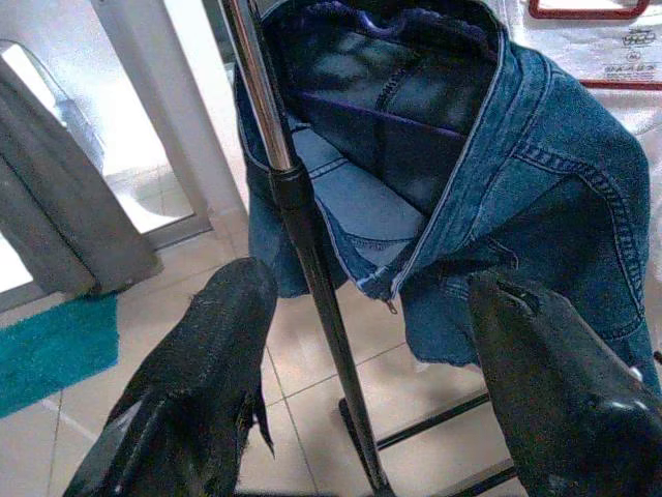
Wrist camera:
<question>what is distance of the point at column 104, row 17 to the camera
Measure in cm. Answer in a sentence.</question>
<answer>The depth of the point at column 104, row 17 is 100.4 cm.</answer>
<question>In three-dimensional space, how far apart are the point at column 305, row 372 and the point at column 58, row 79 (cm)? Answer in a sentence.</question>
<answer>The distance of the point at column 305, row 372 from the point at column 58, row 79 is about 96.4 cm.</answer>
<question>Could you tell me how far apart the point at column 222, row 64 and the point at column 444, row 464 really are (cm)? Answer in a sentence.</question>
<answer>Measured point to point, the point at column 222, row 64 and the point at column 444, row 464 are 88.0 cm apart.</answer>
<question>Estimate depth: the point at column 305, row 372. Measure in cm. Answer in a sentence.</question>
<answer>The depth of the point at column 305, row 372 is 98.3 cm.</answer>
<question>The point at column 222, row 64 — depth (cm)? Answer in a sentence.</question>
<answer>From where the picture was taken, the point at column 222, row 64 is about 80.1 cm away.</answer>
<question>I'd like to know the distance between the point at column 551, row 179 and the point at column 111, row 19. Measure in cm. Answer in a sentence.</question>
<answer>Going straight from the point at column 551, row 179 to the point at column 111, row 19 covers 113.6 cm.</answer>
<question>From the camera, how far is the point at column 111, row 19 (cm)? Answer in a sentence.</question>
<answer>Measured from the camera, the point at column 111, row 19 is 100.6 cm away.</answer>
<question>Which has the larger distance to the camera, the point at column 551, row 179 or the point at column 58, row 79? Answer in a sentence.</question>
<answer>Of the point at column 551, row 179 and the point at column 58, row 79, the more remote from the camera is the point at column 58, row 79.</answer>
